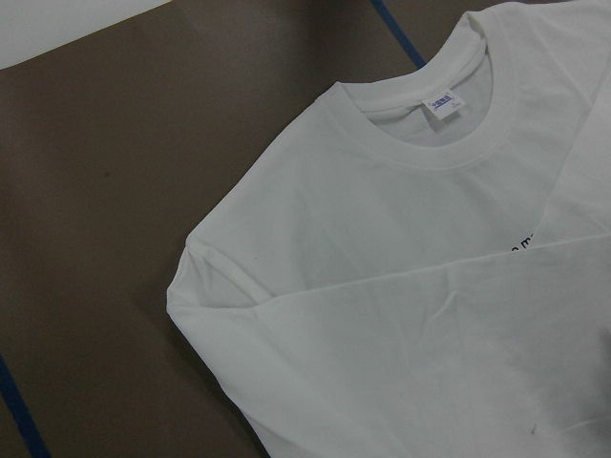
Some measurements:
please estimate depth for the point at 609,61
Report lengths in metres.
I'd estimate 0.423 m.
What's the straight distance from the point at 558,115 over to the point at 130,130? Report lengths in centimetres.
I'd say 36.8 cm.
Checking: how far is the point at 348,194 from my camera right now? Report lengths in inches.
I'd say 13.9 in.
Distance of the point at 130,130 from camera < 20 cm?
no
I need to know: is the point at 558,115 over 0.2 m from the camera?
yes
